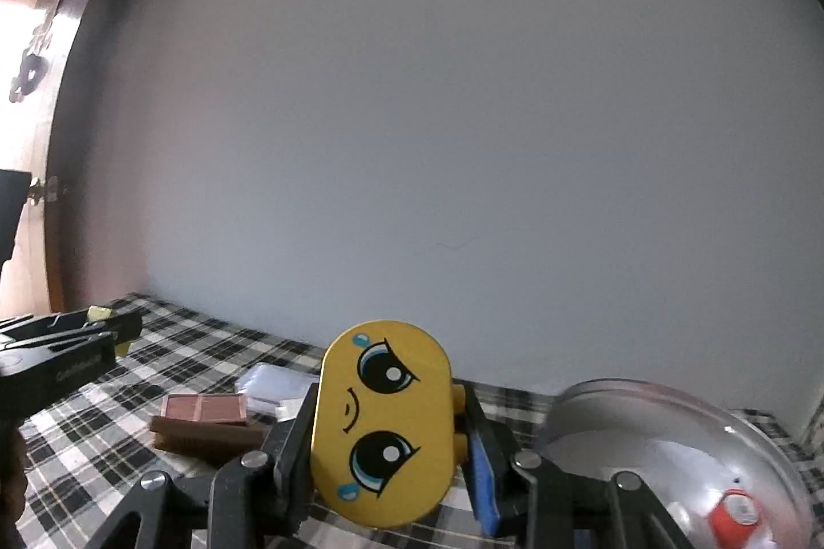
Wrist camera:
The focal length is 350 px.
In the real world, how wide is the yellow face brick? 3.7 cm
Work out which of the brown block and the round blue tin is closer to the camera. the round blue tin
